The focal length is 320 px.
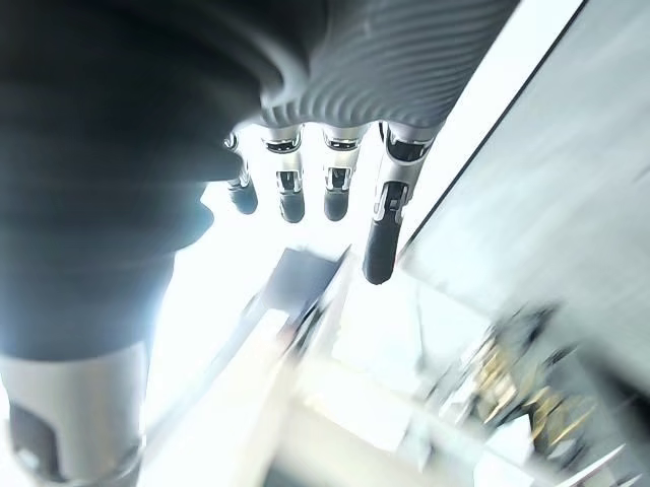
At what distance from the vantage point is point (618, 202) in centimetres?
103.3

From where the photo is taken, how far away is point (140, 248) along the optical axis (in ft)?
0.19

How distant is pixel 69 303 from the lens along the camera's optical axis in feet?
0.17

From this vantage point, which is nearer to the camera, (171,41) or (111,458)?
(171,41)

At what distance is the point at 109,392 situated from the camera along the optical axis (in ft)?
0.21

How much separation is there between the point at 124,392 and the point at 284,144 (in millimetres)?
105

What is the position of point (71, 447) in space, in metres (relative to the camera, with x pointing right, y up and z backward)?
(-0.048, -0.038, -0.063)

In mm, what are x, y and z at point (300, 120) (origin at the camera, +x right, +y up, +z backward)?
(-3, 40, -90)

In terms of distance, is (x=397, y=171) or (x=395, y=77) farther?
(x=397, y=171)

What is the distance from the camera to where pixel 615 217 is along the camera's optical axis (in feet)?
3.32

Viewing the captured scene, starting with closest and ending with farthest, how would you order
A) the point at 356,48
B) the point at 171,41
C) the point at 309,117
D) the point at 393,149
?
the point at 171,41 < the point at 356,48 < the point at 309,117 < the point at 393,149

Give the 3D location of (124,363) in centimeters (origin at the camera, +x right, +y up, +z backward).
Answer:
(-3.7, -2.0, -6.3)

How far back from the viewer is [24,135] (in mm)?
43

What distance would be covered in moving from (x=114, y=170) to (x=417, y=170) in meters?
0.11

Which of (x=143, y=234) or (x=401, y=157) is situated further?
(x=401, y=157)

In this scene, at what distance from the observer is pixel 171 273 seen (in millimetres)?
66

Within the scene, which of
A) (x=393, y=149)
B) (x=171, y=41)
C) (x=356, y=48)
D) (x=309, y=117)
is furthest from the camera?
(x=393, y=149)

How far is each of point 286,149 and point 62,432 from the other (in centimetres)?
11.6

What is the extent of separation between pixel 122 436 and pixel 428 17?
0.10 meters

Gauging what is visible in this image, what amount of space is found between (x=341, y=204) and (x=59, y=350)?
0.13 meters

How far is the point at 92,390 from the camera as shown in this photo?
0.198ft

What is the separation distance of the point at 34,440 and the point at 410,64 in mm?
107

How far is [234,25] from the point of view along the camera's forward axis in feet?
0.15
